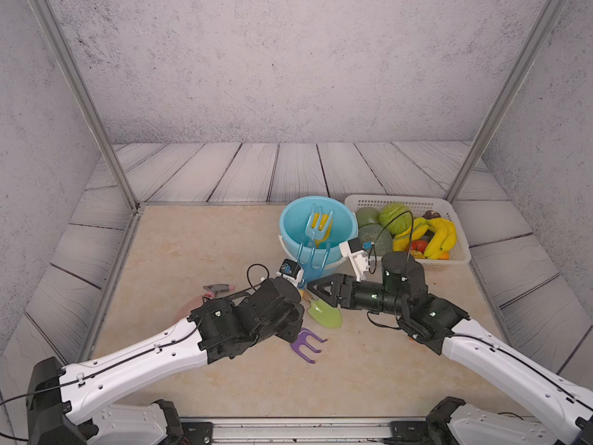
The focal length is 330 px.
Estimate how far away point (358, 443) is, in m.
0.751
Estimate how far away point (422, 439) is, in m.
0.741
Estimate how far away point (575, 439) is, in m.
0.393
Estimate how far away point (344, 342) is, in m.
0.899
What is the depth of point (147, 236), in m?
1.160
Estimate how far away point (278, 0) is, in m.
0.789
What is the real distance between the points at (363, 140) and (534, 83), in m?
0.448
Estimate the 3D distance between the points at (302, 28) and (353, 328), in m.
0.795
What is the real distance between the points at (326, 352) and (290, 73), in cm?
75.8
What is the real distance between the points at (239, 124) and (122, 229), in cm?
58.0
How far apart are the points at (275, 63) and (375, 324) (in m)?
0.704
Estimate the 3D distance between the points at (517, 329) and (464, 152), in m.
0.560
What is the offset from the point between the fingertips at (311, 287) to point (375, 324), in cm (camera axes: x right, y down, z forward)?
12.1, 6.3, -6.0
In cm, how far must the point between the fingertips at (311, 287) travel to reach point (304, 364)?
25.7
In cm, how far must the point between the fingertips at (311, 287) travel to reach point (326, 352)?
25.7
